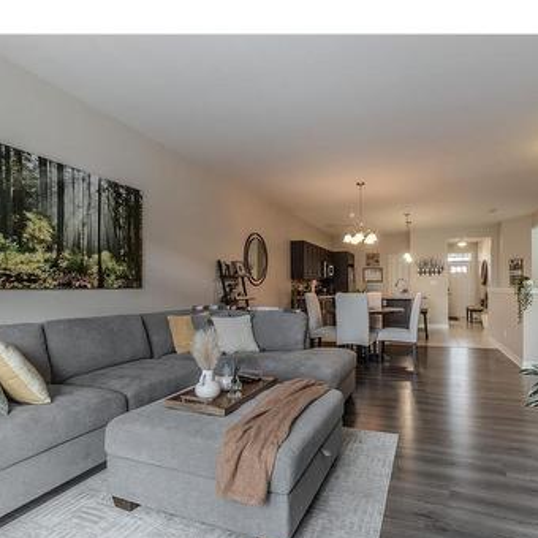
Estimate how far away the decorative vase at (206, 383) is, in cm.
202.1
